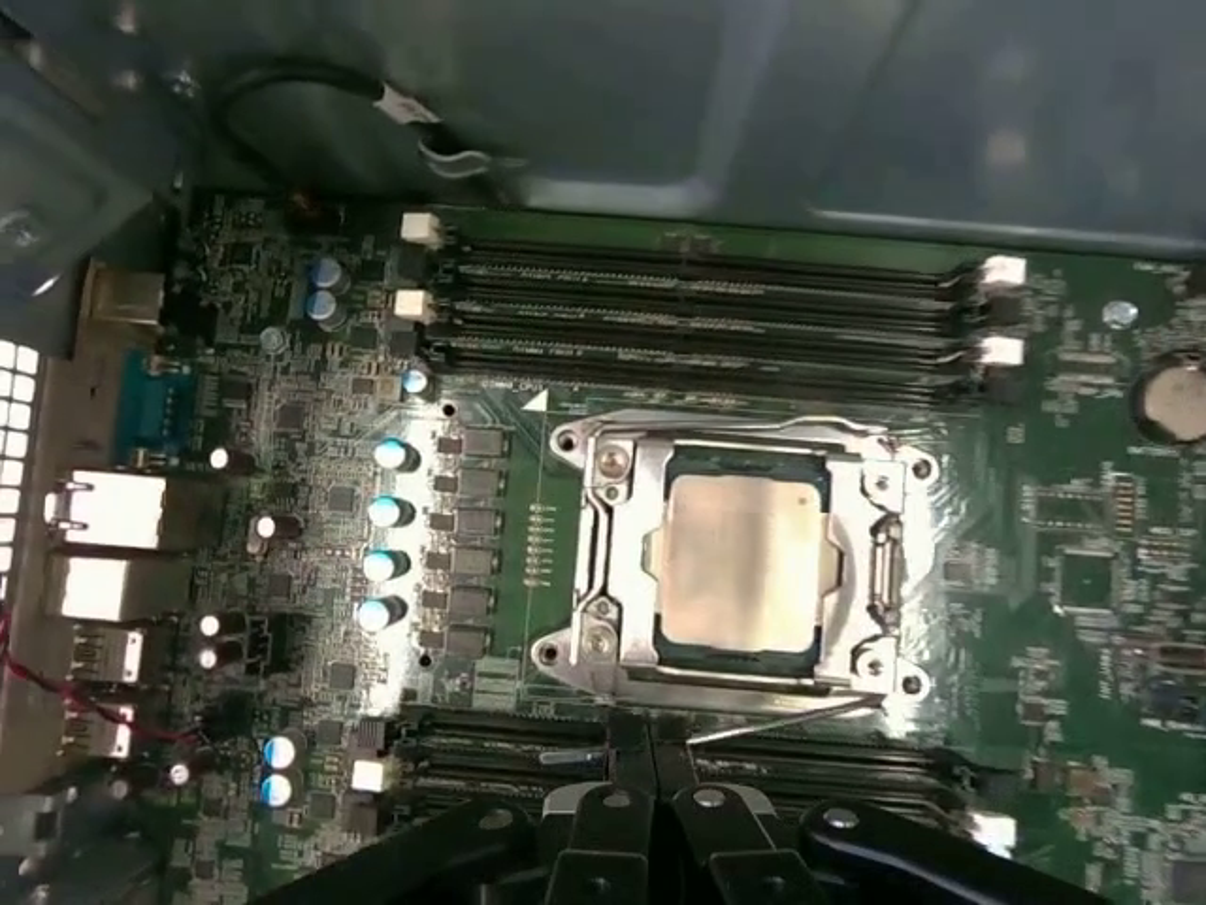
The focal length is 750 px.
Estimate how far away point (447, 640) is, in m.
0.191
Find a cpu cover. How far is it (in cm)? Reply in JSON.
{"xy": [619, 547], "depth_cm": 19.0}
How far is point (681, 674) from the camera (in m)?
0.188
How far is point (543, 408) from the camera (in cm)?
20.0
